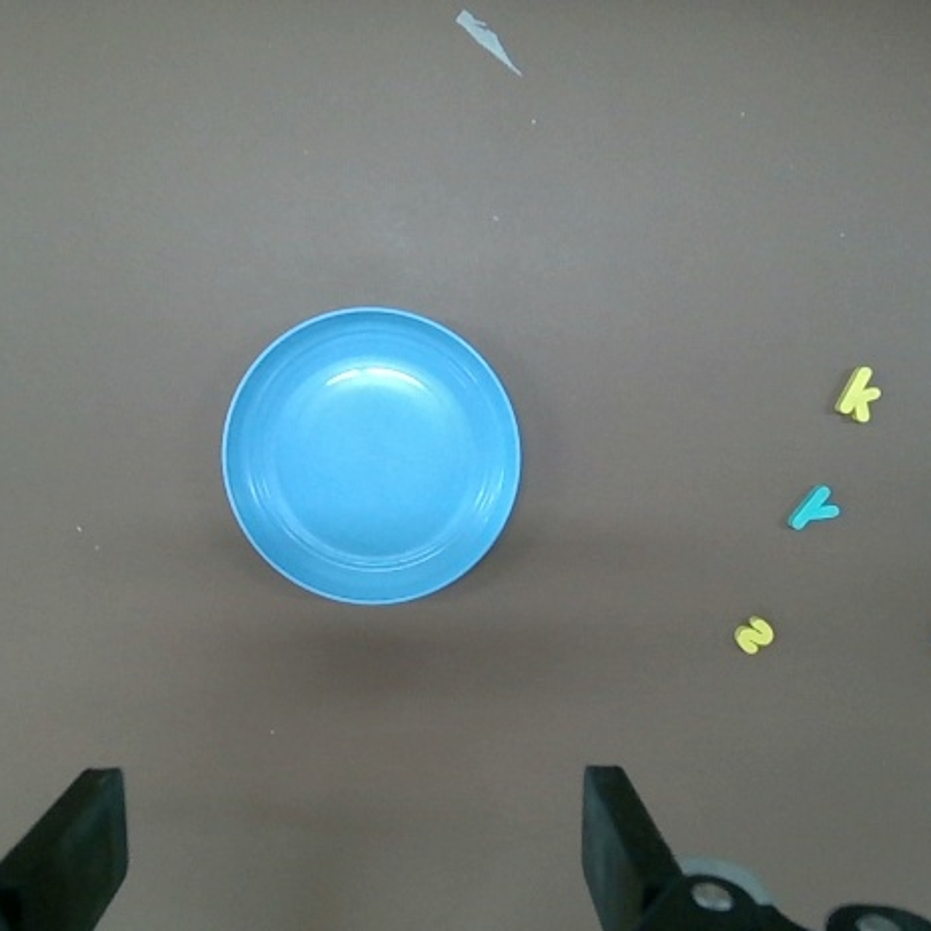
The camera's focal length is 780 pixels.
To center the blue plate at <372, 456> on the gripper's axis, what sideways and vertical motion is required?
Left 1.3cm, up 5.3cm.
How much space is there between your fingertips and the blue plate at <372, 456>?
38.0cm.
